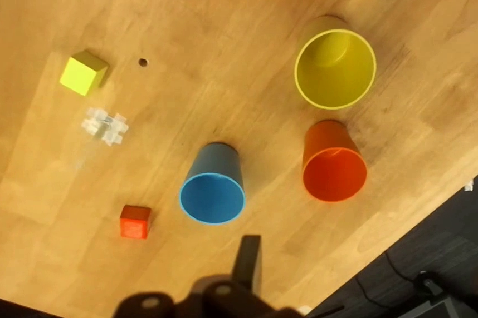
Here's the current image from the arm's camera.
- Tell me if the red block near (x=134, y=220) is wider than 8cm.
- No.
- Which one is more distant from the lens: the orange-red cup near (x=334, y=173) or the yellow block near (x=83, y=72)?
- The orange-red cup.
- how far between the red block near (x=134, y=220) and the yellow block near (x=83, y=72)
Use cm.
- 21.1cm.
